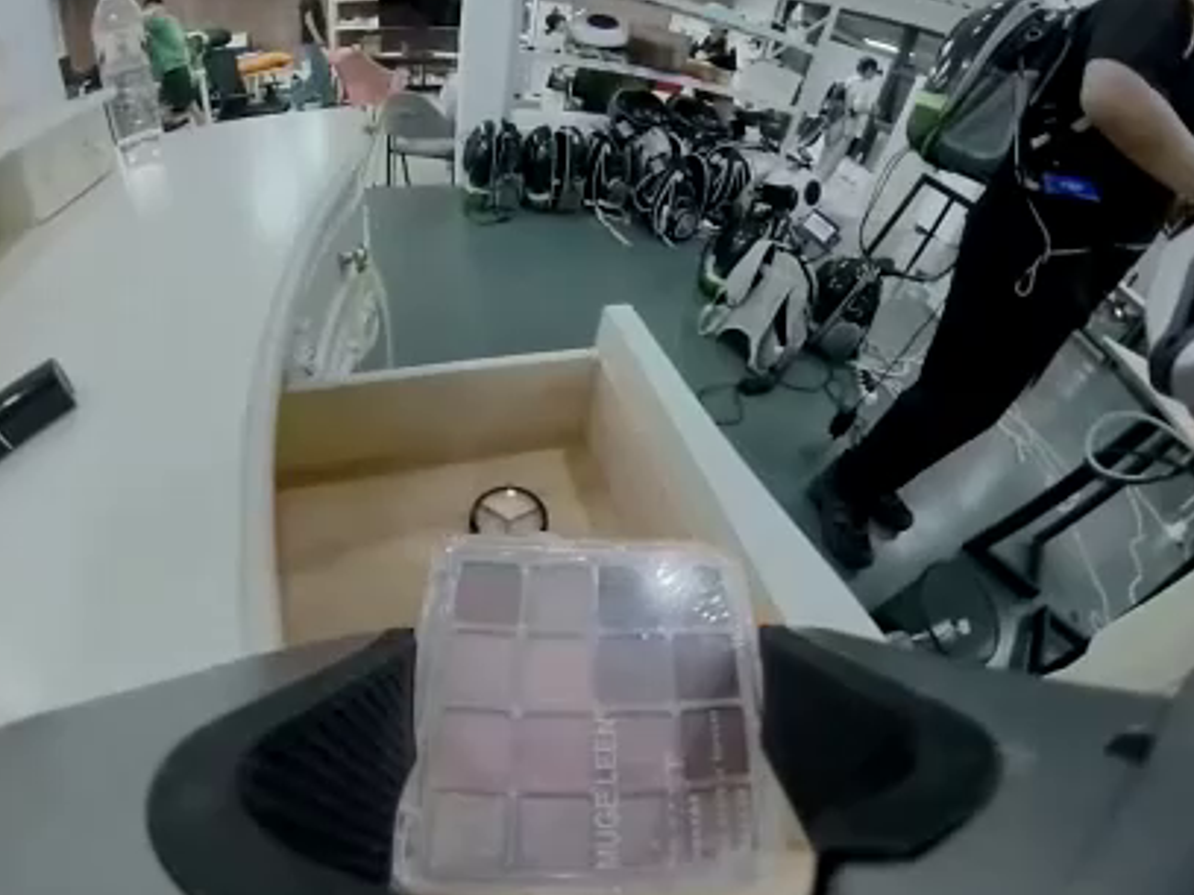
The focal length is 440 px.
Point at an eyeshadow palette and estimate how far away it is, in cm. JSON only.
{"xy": [591, 679], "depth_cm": 8.9}
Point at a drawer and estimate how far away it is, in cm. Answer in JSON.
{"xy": [382, 462], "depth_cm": 29.5}
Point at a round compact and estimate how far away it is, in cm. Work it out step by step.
Pixel: (506, 512)
Edge pixels: (470, 510), (547, 510)
Span in the image = 547 - 470 = 77 px
True span ~ 4.9 cm
Distance = focal length * true span / span in the image = 440 * 4.9 / 77 = 28.0 cm
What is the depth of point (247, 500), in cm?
12.9
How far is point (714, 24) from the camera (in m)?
2.23
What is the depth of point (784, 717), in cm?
7.3
